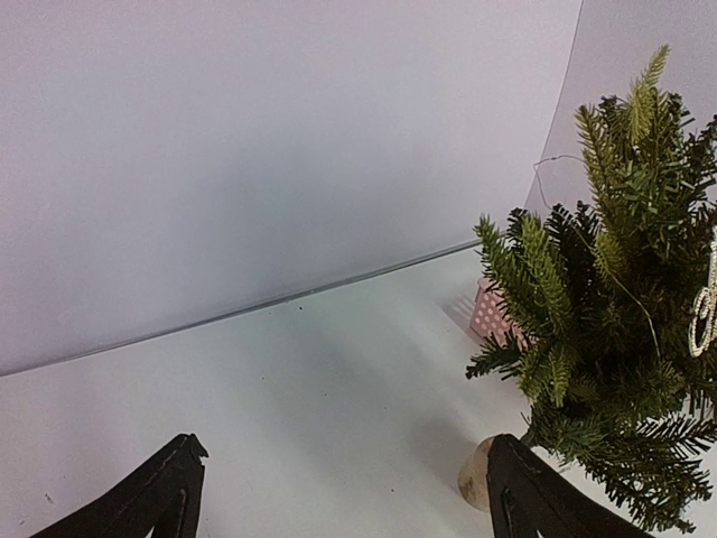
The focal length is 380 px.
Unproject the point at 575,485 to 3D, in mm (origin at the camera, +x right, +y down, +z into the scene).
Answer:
(276, 271, 354)

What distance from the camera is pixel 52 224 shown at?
33.6cm

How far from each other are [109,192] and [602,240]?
1.446 feet

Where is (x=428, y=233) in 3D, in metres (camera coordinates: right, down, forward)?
(0.154, -0.056, 0.722)

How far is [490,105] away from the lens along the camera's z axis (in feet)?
2.044

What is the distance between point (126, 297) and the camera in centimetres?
44.2

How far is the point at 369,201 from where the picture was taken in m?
0.590

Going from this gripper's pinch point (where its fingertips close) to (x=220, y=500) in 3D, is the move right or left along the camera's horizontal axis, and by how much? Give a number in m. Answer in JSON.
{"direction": "left", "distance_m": 0.127}

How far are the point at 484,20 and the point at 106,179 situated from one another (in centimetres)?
58.6

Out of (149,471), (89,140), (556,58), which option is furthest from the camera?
(556,58)

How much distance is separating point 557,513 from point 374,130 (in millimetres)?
520

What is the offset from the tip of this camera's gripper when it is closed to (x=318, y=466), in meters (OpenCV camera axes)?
(-0.031, 0.163, 0.272)

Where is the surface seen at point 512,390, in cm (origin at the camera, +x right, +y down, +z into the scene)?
(22.6, 17.6, 47.4)

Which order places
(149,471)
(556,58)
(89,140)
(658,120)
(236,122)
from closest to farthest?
(149,471)
(658,120)
(89,140)
(236,122)
(556,58)

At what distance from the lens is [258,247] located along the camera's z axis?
52.3 cm

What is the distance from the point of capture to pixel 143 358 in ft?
1.452

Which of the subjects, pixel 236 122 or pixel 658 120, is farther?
pixel 236 122

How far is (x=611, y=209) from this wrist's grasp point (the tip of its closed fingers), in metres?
0.156

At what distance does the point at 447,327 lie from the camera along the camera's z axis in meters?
0.569

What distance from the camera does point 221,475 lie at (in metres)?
0.338

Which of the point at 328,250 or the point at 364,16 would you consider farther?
the point at 328,250

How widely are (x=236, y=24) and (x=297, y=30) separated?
72mm

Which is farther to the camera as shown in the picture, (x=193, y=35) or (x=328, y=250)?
(x=328, y=250)

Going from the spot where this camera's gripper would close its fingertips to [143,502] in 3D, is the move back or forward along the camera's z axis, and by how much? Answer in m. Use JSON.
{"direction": "back", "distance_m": 0.032}

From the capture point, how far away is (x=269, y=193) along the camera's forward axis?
485mm

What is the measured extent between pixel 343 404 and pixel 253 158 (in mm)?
315

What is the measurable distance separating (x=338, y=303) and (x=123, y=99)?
41.4 cm
